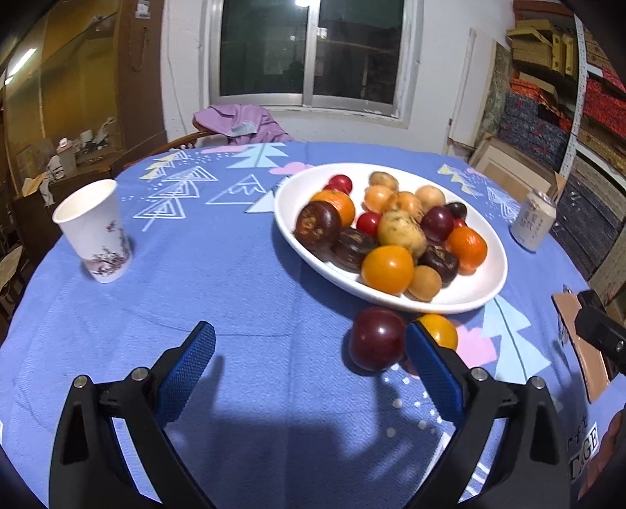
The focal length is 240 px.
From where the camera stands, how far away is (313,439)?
0.11 meters

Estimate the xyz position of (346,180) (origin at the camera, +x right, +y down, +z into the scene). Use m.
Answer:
(0.046, -0.094, 0.280)

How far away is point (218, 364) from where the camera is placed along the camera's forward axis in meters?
0.14

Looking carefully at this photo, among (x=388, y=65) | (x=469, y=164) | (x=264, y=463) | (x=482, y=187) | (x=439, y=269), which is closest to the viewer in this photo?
(x=264, y=463)

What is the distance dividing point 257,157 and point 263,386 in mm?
383

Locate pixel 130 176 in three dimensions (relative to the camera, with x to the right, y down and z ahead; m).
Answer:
(-0.345, -0.157, 0.351)

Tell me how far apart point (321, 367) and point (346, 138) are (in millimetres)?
1317

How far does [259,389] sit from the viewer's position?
129 mm

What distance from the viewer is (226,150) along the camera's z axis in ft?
1.41

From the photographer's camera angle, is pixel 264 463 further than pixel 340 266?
No

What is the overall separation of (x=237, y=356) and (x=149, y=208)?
25.8 cm

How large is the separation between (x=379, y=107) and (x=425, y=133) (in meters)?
0.31

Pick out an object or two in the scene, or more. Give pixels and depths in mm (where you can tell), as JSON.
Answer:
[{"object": "window", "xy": [313, 51]}, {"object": "paper cup", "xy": [94, 231]}, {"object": "blue patterned cloth", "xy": [235, 255], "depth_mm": 218}, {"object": "purple garment", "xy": [243, 123], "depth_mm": 855}, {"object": "dark plum", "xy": [376, 339], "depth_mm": 126}, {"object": "plate", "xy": [485, 290]}]

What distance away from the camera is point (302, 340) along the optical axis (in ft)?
0.52

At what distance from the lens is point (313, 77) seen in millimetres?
1052

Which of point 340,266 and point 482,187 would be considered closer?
point 340,266

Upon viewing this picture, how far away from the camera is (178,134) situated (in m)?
1.08

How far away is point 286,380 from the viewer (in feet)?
0.44
